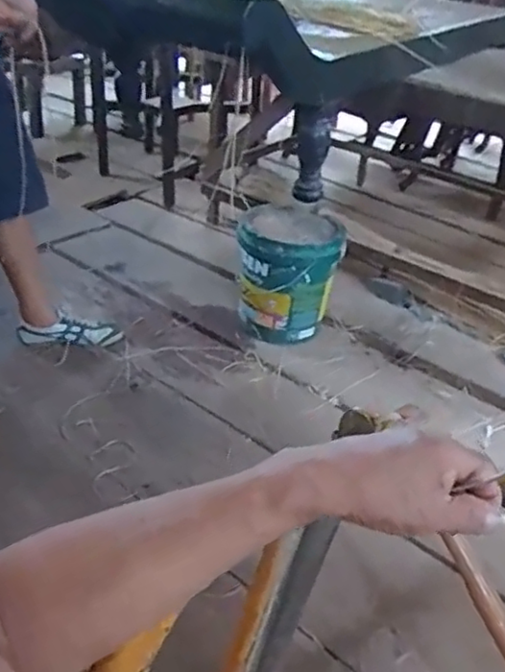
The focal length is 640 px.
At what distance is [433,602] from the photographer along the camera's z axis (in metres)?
1.273

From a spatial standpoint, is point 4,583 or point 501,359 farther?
point 501,359

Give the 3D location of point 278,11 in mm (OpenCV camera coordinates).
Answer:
(51, -621, 1230)

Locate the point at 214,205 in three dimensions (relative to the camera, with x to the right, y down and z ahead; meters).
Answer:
(-0.147, -0.502, 2.472)

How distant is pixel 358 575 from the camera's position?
4.005 ft

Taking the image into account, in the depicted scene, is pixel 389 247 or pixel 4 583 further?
pixel 389 247

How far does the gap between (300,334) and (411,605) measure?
837 mm

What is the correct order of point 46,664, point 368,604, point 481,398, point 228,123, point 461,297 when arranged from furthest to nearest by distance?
1. point 228,123
2. point 461,297
3. point 481,398
4. point 368,604
5. point 46,664

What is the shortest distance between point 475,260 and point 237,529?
2613 millimetres

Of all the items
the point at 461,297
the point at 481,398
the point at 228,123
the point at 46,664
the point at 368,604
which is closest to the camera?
the point at 46,664

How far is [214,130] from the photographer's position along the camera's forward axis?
2539 millimetres

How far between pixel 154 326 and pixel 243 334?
0.884ft

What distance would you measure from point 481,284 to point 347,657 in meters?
1.316

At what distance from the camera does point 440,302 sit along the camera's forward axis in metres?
2.037

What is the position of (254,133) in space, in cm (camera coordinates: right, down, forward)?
(0.9, -75.4, 239.1)

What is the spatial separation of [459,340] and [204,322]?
2.593 feet

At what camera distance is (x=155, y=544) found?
1.192ft

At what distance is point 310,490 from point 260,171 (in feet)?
8.140

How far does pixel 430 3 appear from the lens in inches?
81.75

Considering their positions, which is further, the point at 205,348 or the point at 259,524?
the point at 205,348

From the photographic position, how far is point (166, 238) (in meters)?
2.644

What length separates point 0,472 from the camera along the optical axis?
149.9cm

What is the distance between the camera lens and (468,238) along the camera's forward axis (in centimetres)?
279.1
